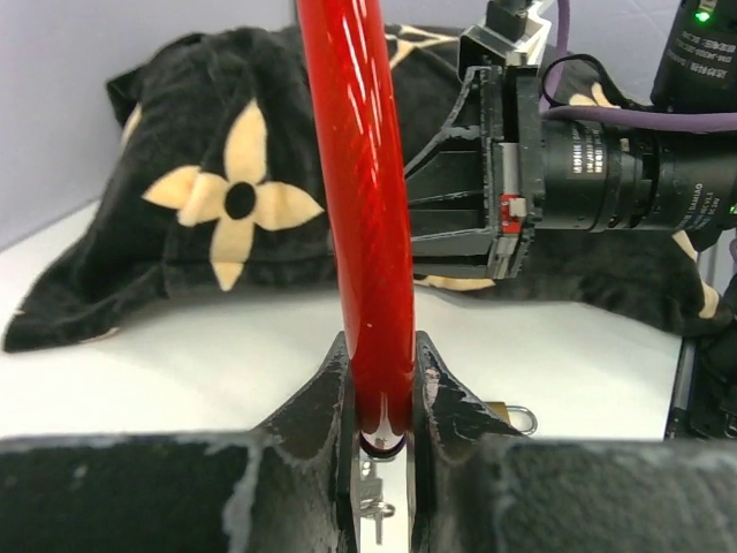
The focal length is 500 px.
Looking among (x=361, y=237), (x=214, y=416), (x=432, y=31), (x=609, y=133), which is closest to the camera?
(x=361, y=237)

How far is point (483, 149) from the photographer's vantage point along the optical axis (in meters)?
0.239

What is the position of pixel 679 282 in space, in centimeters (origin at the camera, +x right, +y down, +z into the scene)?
(33.7, 0.7, 51.9)

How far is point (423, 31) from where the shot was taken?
1.849 ft

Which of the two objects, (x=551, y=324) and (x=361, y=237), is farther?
(x=551, y=324)

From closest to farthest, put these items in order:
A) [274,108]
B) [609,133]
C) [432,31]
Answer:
[609,133] < [274,108] < [432,31]

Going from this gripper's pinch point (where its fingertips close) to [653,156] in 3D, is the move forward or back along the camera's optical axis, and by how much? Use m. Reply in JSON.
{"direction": "forward", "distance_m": 0.080}

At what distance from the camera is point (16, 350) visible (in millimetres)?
481

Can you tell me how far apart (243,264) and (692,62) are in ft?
1.315

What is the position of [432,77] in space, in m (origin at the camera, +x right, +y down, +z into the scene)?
(0.065, -0.202, 0.502)

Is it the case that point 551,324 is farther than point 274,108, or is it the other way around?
point 551,324

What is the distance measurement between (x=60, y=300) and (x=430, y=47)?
46.4cm

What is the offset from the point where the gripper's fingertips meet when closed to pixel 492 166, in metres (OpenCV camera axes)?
(0.053, -0.071, 0.084)

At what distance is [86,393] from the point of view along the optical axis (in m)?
0.452

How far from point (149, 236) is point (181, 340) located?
0.105 meters

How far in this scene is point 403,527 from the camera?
14.88 inches

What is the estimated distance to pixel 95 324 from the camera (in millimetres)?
489

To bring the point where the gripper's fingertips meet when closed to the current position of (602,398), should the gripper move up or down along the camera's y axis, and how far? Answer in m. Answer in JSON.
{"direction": "down", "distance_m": 0.099}

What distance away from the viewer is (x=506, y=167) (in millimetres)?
231

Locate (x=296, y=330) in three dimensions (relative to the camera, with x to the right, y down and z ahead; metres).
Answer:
(-0.073, 0.055, 0.515)

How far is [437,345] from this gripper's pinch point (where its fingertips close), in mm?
371

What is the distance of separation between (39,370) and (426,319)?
0.373 m

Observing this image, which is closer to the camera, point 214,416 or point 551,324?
point 214,416

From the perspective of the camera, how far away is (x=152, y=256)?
1.580ft

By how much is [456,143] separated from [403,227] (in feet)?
0.581

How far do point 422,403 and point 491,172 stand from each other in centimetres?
16.6

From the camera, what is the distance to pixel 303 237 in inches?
19.28
